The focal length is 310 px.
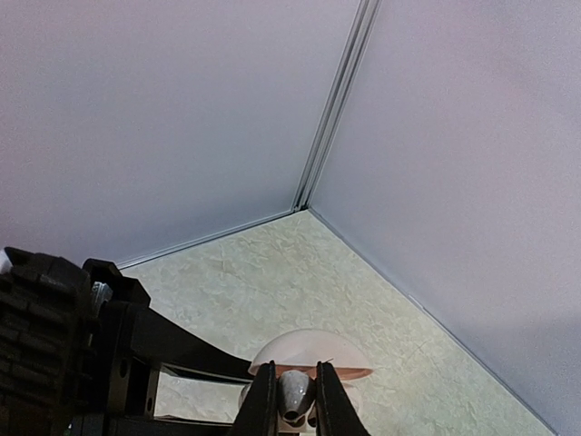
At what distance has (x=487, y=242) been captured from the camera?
49.3cm

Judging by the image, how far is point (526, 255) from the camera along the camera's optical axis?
43.9 centimetres

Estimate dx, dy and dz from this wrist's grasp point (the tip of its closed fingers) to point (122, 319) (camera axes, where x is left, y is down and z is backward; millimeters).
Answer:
(67, -13, -11)

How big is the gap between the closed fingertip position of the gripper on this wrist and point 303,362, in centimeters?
1.0

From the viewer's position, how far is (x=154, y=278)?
19.80 inches

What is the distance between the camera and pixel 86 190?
408 mm

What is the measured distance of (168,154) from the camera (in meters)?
0.482

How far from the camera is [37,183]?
0.340 meters

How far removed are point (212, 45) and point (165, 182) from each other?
0.800 ft

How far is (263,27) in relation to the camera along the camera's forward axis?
44.8 centimetres

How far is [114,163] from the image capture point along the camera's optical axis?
0.419m

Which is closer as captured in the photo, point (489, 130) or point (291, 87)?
point (489, 130)

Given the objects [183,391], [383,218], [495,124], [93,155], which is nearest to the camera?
[183,391]

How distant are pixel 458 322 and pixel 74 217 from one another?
751 mm

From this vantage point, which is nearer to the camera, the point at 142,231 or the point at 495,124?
the point at 495,124

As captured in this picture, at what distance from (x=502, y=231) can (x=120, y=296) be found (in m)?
0.569

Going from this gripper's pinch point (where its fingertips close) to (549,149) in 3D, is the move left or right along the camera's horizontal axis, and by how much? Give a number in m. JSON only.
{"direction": "right", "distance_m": 0.417}

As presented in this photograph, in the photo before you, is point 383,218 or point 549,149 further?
point 383,218

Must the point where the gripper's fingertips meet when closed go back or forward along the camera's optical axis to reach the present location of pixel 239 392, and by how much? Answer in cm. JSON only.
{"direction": "forward", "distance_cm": 29.4}

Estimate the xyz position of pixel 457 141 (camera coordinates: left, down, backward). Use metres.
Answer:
(-0.302, -0.136, -0.496)

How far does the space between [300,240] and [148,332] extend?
587mm

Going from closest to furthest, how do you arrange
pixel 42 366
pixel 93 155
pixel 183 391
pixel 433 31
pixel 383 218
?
1. pixel 42 366
2. pixel 183 391
3. pixel 93 155
4. pixel 433 31
5. pixel 383 218

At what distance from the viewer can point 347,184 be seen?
28.00 inches

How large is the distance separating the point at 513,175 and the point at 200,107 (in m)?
0.540

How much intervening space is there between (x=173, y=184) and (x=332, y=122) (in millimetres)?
381

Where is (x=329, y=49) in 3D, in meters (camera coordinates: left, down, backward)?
(-0.077, -0.344, -0.574)

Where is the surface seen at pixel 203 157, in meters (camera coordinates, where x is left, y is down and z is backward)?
(0.159, -0.106, -0.538)
